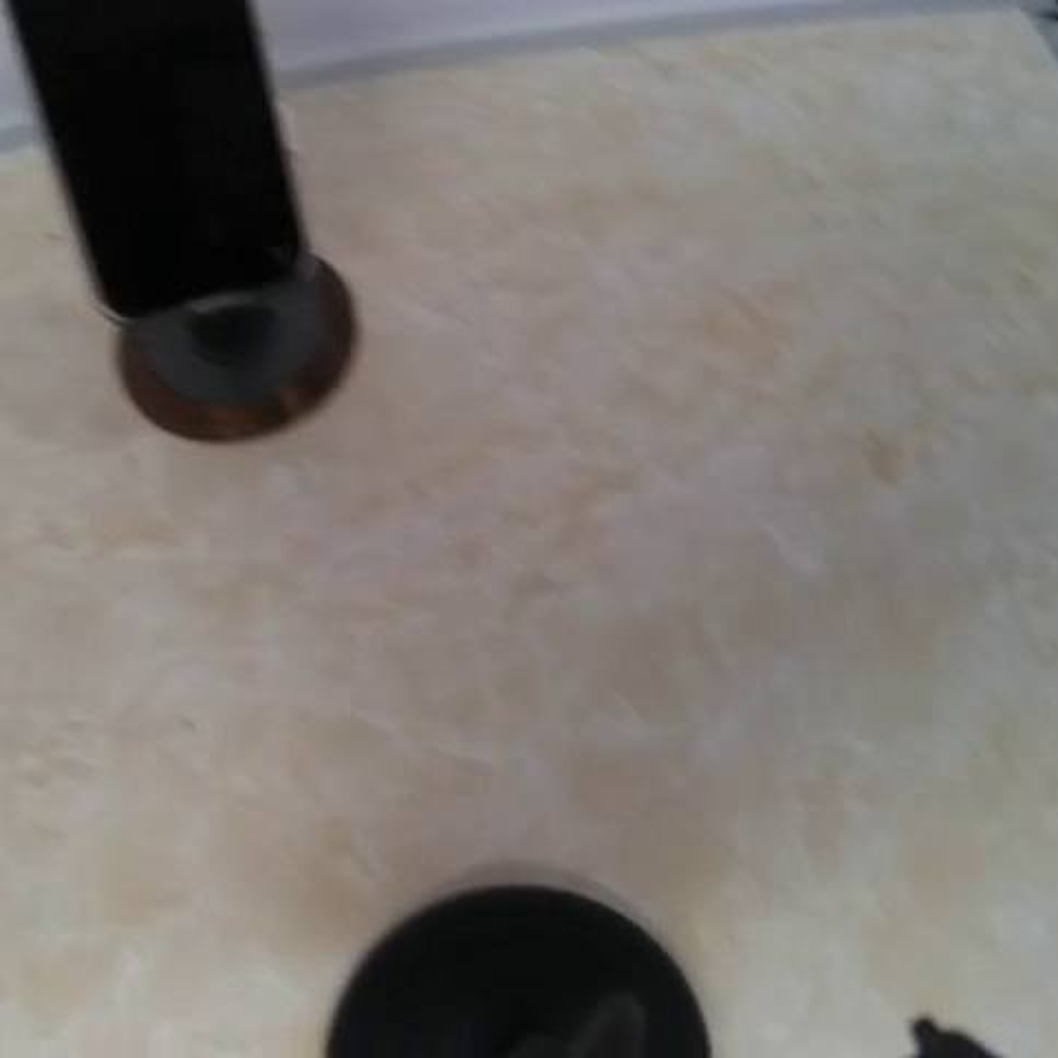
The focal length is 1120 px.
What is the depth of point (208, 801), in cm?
35.4
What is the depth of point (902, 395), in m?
0.40
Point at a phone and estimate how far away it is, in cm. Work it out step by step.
Position in the image: (153, 93)
Endpoints: (59, 162), (274, 107)
Size in the image = √((274 − 59)² + (162 − 107)²) = 222 px
Physical size ≈ 6.8 cm
Depth = focal length × physical size / size in the image = 1120 × 6.8 / 222 = 34.3 cm
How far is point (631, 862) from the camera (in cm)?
33.5
